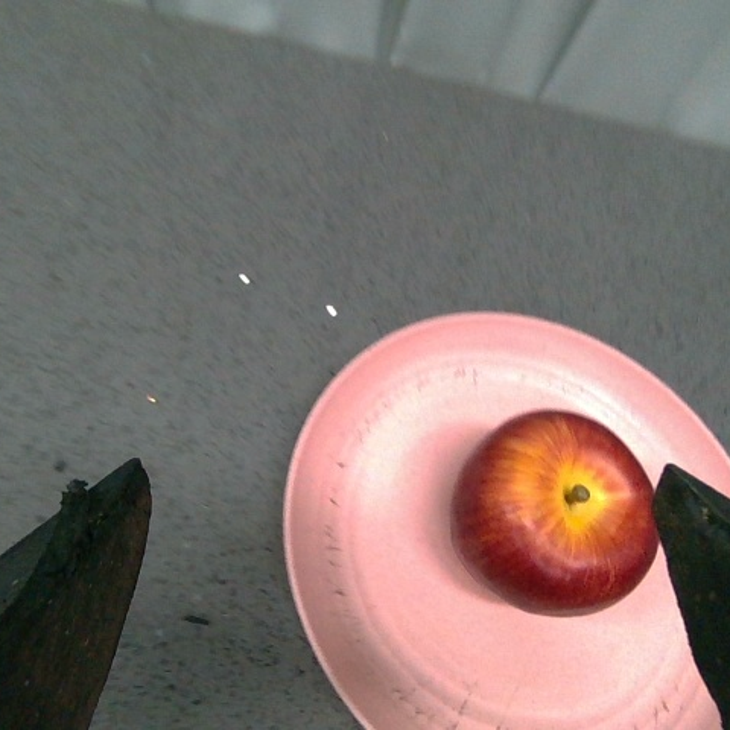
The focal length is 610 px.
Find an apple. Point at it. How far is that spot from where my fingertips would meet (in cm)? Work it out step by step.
Where the fingertips would meet: pixel (403, 484), depth ≈ 10.2 cm
Apple: pixel (552, 528), depth ≈ 21.9 cm
Forward = object depth − fingertip depth = 21.9 − 10.2 = 11.7 cm
Right of the fingertips ≈ 6.6 cm
Down from the fingertips ≈ 3.8 cm
Total distance = √(forward² + right² + down²) = √(11.7² + 6.6² + 3.8²) = 14.0 cm
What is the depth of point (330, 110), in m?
0.45
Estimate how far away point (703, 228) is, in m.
0.44
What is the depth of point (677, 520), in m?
0.09
